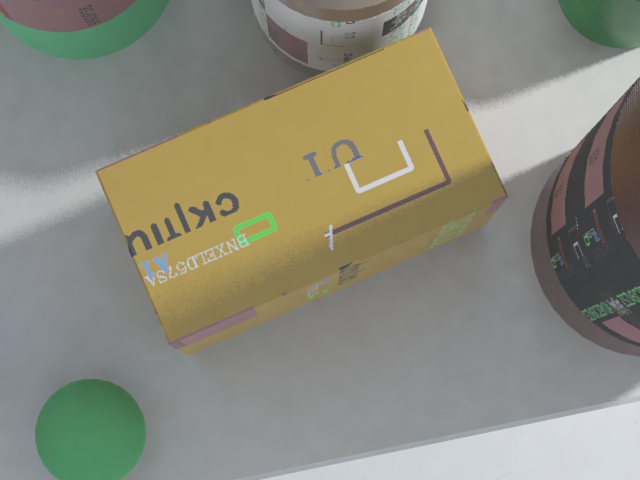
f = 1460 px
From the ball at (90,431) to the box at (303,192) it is 0.114 meters.
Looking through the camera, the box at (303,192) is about 0.485 meters away.
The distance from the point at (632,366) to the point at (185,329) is 0.179 meters.
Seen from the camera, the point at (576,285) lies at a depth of 0.493 meters.
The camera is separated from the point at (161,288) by 0.481 meters.
